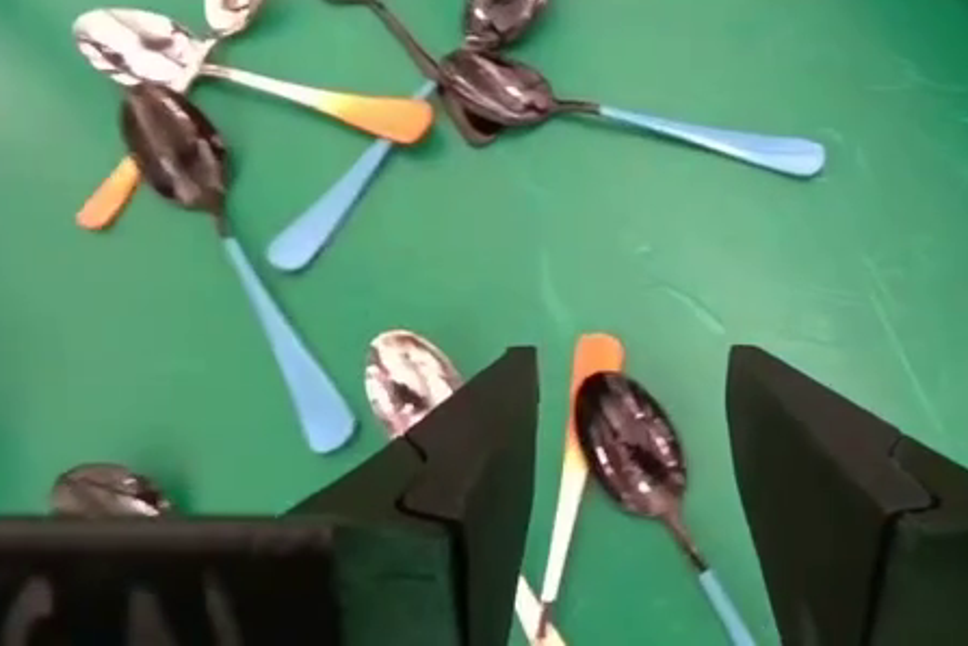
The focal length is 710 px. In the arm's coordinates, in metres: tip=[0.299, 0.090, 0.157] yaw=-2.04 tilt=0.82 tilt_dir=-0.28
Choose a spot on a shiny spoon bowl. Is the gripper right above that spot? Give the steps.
Shiny spoon bowl: pixel (635, 447)
Going straight down, the gripper lands at: (678, 499)
Error right in the picture ≈ -0.014 m
Error up in the picture ≈ 0.016 m
Picture right, in the arm's axes = (cos(yaw), sin(yaw)) = (cos(-2.04), sin(-2.04)) = (-0.452, -0.892)
Picture up, in the arm's axes = (-sin(yaw), cos(yaw)) = (0.892, -0.452)
Move = error right × picture right + error up × picture up = -0.014 × (-0.452, -0.892) + 0.016 × (0.892, -0.452) = (0.021, 0.005) m
New position = tip + move = (0.299, 0.090) + (0.021, 0.005) = (0.320, 0.095) m
Length of the move = √(0.021² + 0.005²) = 0.022 m
Lined up (within 0.02 m)? 0.022 ≥ 0.02, so no
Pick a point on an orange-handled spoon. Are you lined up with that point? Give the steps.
Orange-handled spoon: pixel (598, 354)
Going straight down, the gripper lands at: (678, 499)
Error right in the picture ≈ -0.028 m
Error up in the picture ≈ 0.054 m
Picture right, in the arm's axes = (cos(yaw), sin(yaw)) = (cos(-2.04), sin(-2.04)) = (-0.452, -0.892)
Picture up, in the arm's axes = (-sin(yaw), cos(yaw)) = (0.892, -0.452)
Move = error right × picture right + error up × picture up = -0.028 × (-0.452, -0.892) + 0.054 × (0.892, -0.452) = (0.061, 0.001) m
New position = tip + move = (0.299, 0.090) + (0.061, 0.001) = (0.360, 0.091) m
Length of the move = √(0.061² + 0.001²) = 0.061 m
Lined up (within 0.02 m)? 0.061 ≥ 0.02, so no
